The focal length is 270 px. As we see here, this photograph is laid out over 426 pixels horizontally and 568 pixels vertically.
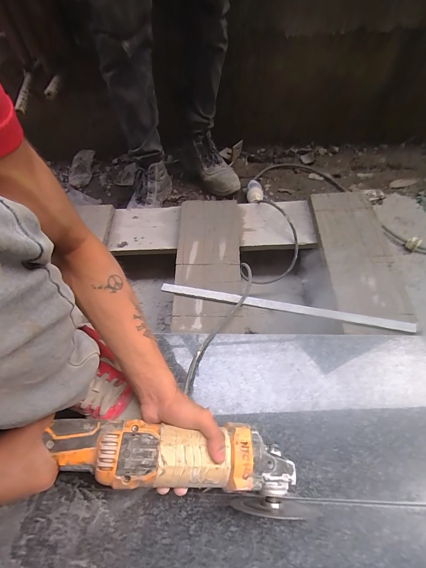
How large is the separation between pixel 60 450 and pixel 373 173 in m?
1.17

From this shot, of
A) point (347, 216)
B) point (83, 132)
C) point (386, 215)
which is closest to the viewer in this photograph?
point (347, 216)

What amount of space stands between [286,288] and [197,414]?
0.48m

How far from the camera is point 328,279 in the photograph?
1.821ft

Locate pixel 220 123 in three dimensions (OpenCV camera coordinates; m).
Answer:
(0.029, -0.654, 1.081)

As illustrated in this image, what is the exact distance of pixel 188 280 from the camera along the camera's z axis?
596mm

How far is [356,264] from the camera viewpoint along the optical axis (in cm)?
56.7

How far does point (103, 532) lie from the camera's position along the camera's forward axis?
36.1 centimetres

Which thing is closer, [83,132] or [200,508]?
[200,508]

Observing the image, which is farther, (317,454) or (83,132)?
(83,132)

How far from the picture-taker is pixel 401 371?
446 millimetres

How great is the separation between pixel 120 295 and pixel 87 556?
1.143 ft

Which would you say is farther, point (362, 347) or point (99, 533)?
point (362, 347)

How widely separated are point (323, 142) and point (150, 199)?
2.230 feet

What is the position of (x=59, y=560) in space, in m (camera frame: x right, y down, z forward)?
(-0.202, 0.364, 0.350)

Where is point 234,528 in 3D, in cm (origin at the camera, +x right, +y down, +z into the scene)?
(2.9, 32.8, 35.6)

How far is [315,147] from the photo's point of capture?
1.00 meters

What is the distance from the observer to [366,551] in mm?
339

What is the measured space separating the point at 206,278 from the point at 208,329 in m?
0.12

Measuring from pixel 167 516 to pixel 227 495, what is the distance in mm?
87

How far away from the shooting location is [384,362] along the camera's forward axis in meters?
0.46

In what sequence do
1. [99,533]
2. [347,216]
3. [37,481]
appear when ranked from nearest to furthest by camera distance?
[37,481]
[99,533]
[347,216]

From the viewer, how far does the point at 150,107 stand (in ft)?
2.31
